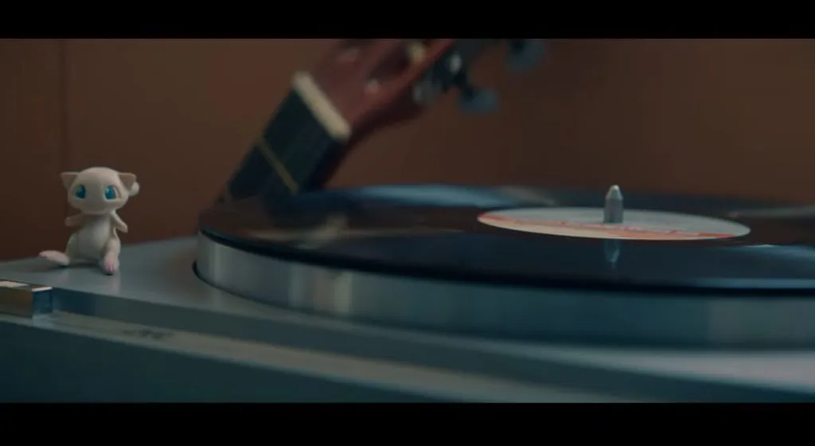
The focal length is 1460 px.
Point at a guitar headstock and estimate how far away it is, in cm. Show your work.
Location: (400, 78)
Endpoints: (295, 86), (537, 54)
Apparent size = √((537 − 295)² + (86 − 54)²) = 244 px
True size ≈ 11.2 cm
Depth = focal length × true size / apparent size = 1460 × 11.2 / 244 = 67.0 cm
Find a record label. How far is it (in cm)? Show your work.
Location: (619, 232)
Endpoints: (480, 219), (749, 229)
Apparent size = √((749 − 480)² + (229 − 219)²) = 269 px
True size ≈ 10.1 cm
Depth = focal length × true size / apparent size = 1460 × 10.1 / 269 = 54.8 cm
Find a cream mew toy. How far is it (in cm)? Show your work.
Location: (95, 217)
Endpoints: (85, 262), (106, 167)
Apparent size = √((106 − 85)² + (262 − 167)²) = 97 px
True size ≈ 3.2 cm
Depth = focal length × true size / apparent size = 1460 × 3.2 / 97 = 48.2 cm
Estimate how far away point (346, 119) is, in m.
0.672
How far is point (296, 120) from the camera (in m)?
0.685
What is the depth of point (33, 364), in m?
0.437
